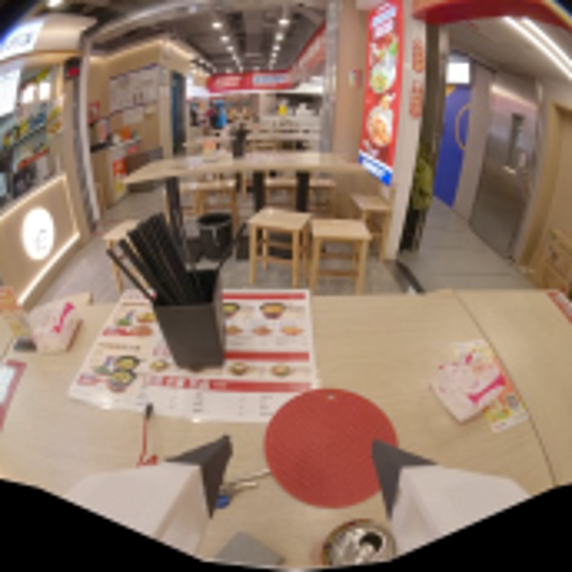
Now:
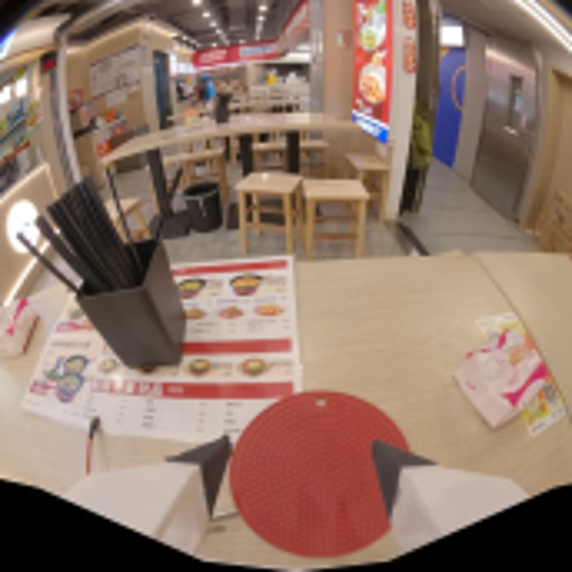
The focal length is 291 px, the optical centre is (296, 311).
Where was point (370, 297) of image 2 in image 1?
[368, 325]
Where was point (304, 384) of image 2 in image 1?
[318, 384]
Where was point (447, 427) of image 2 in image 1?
[423, 419]
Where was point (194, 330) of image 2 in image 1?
[233, 342]
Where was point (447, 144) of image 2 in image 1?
[448, 184]
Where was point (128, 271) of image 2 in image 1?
[190, 291]
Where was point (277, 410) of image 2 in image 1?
[299, 401]
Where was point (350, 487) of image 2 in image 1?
[352, 455]
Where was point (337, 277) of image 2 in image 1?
[343, 309]
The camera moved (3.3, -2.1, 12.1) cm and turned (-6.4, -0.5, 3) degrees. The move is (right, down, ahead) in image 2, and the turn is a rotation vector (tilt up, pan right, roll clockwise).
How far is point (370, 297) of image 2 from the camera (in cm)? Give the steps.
In image 1: (368, 325)
Lens distortion: small
With the camera's turn undone = (368, 325) rotated by (6.4, 0.5, -3) degrees = (371, 289)
Shift in y = 289 − 297 = -8 px, too small to triangulate
Depth ≈ 40.1 cm
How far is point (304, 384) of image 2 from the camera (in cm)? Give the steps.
In image 1: (318, 384)
Lens distortion: small
With the camera's turn undone = (318, 384) rotated by (6.4, 0.5, -3) degrees = (323, 349)
Shift in y = 349 − 384 = -35 px
Pixels from centre = 349 − 311 = 38 px
Depth = (focal length × move down − pixels from centre × move ahead) / shift = (291 × (-2.1) − 38 × 12.1) / (-35) = (-611.1 − 459.8) / (-35) = -1070.9 / (-35) = 30.6 cm
